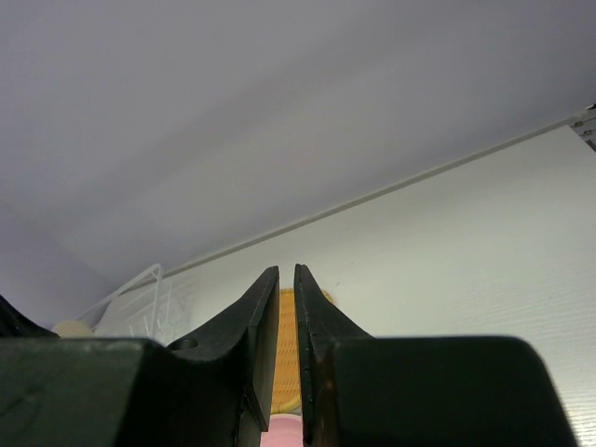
Operator: how far left or right do the fingers have to go to be in line with the pink plate near (286, 424)
Measure in cm.
Robot: left: 1.1
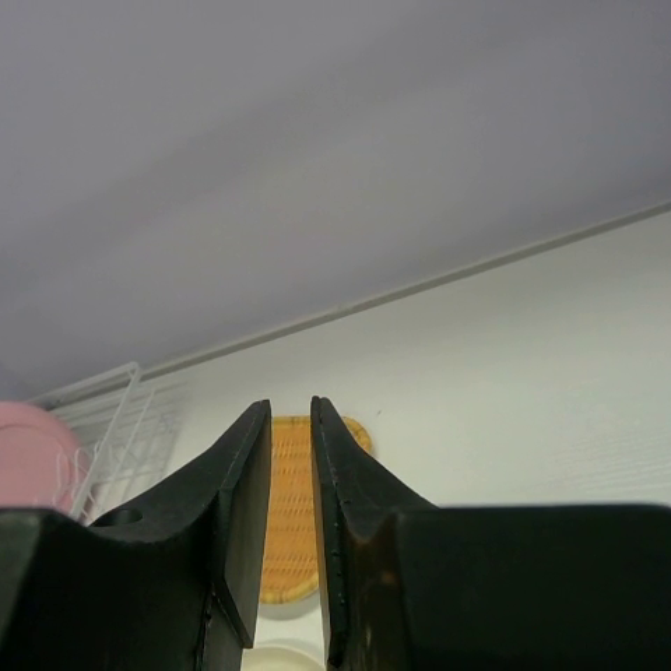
Operator: how far left or right do the fingers have to go to be in line with the orange woven plate near (290, 579)
Measure in cm.
Robot: left: 1.2
